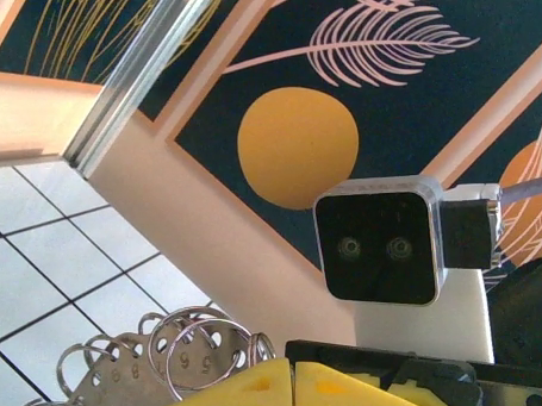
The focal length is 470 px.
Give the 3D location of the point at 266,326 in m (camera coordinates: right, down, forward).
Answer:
(-0.007, 0.196, 0.742)

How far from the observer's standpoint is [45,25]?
52.3 cm

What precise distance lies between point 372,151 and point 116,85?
1.274ft

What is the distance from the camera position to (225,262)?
0.74m

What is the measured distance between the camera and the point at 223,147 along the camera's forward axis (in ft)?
2.34

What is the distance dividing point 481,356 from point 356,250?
0.190 feet

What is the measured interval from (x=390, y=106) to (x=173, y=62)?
32.5 centimetres

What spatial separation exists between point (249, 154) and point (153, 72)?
18.9 centimetres

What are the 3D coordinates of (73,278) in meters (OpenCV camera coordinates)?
(-0.214, 0.082, 0.514)

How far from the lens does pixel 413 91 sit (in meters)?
0.63

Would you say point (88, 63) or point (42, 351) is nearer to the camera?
point (42, 351)

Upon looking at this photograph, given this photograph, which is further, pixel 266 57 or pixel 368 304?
pixel 266 57

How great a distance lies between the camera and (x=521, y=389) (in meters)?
0.15

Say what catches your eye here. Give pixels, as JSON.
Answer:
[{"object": "flat silvery strip", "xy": [101, 397]}]

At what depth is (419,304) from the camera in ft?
0.52

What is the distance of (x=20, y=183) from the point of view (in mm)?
581

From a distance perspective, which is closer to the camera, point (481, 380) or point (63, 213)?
point (481, 380)

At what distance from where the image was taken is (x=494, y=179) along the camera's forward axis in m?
0.62
